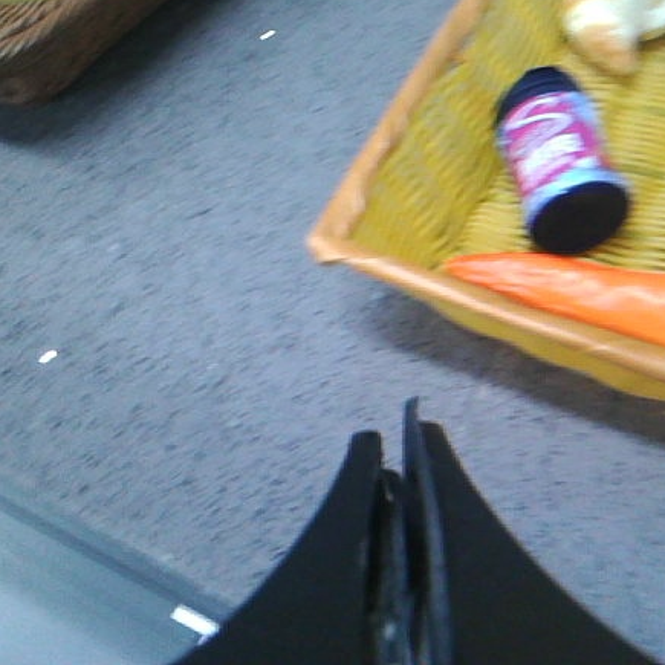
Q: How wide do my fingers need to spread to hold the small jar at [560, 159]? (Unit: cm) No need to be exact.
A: Somewhere near 4 cm.
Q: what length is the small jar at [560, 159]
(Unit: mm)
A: It measures roughly 90 mm.
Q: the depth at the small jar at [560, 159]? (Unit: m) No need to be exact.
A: Looks like 0.33 m.
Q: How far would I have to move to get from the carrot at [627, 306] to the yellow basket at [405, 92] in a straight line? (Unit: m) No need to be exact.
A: Roughly 0.14 m in a straight line.
